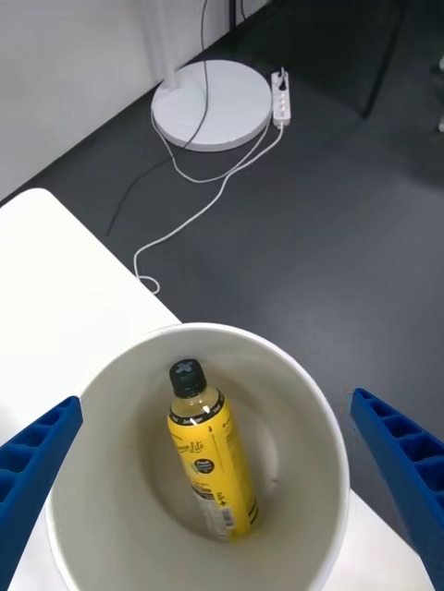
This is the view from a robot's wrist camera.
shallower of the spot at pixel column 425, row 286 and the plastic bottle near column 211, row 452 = The plastic bottle near column 211, row 452
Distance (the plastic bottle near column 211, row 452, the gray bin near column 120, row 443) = 9.4 cm
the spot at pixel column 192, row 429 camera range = 32.3 cm
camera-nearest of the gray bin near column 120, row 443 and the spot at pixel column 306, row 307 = The gray bin near column 120, row 443
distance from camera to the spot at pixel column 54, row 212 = 62.5 cm
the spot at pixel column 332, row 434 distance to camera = 25.1 cm
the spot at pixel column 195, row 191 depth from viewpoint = 153.8 cm
